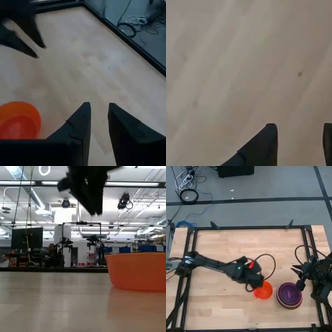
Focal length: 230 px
The distance between the lens and pixel (296, 125) is 26.5 centimetres.
From pixel (174, 79) to pixel (296, 125) it is 19.9 centimetres.
Pixel (236, 79) is at a depth of 31.5 centimetres.
The distance from the camera to pixel (271, 42) is 30.9 centimetres.
From pixel (175, 110) to pixel (236, 79) it is 10.3 centimetres.
Comparing how far pixel (282, 64) and pixel (175, 110) are from the camera, the farther is pixel (175, 110).
In this image, the depth of pixel (174, 79) is roughly 35.8 centimetres.
The real-world distance between pixel (271, 42) and pixel (177, 21) is approximately 17.0 centimetres.
